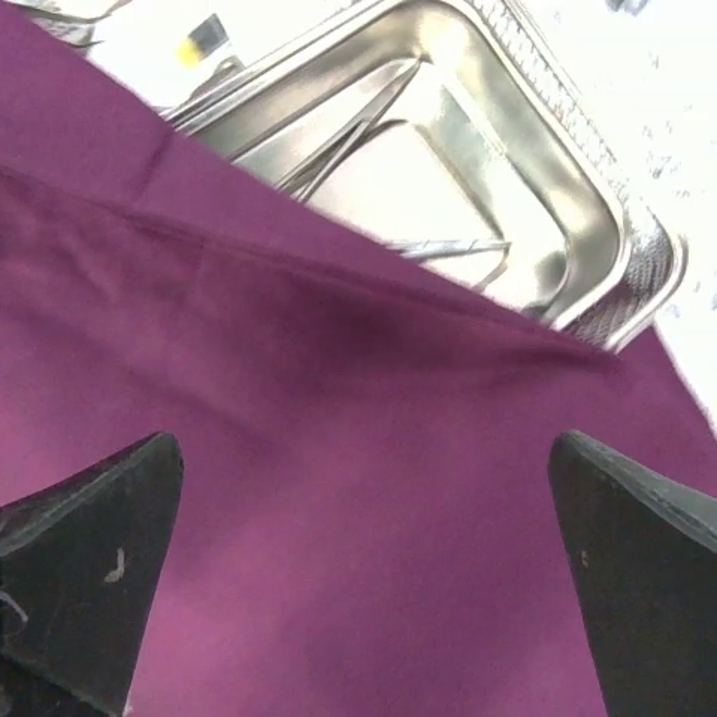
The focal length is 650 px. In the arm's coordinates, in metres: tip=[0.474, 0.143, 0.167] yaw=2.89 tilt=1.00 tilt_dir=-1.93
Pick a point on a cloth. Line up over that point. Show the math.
Cloth: pixel (178, 284)
Going straight down, the gripper lands at: (324, 444)
Gap right in the image: about -0.057 m
Gap up in the image: about 0.062 m
Image right, in the arm's axes = (cos(yaw), sin(yaw)) = (cos(2.89), sin(2.89)) = (-0.969, 0.249)
Image up, in the arm's axes = (-sin(yaw), cos(yaw)) = (-0.249, -0.969)
Move = gap right * image right + gap up * image up = -0.057 * (-0.969, 0.249) + 0.062 * (-0.249, -0.969) = (0.040, -0.074) m
Target = tip + move = (0.474, 0.143) + (0.040, -0.074) = (0.514, 0.069) m
Distance to move = sqrt(0.040^2 + (-0.074)^2) = 0.084 m
Lined up already (within 0.02 m)? 0.084 >= 0.02, so no
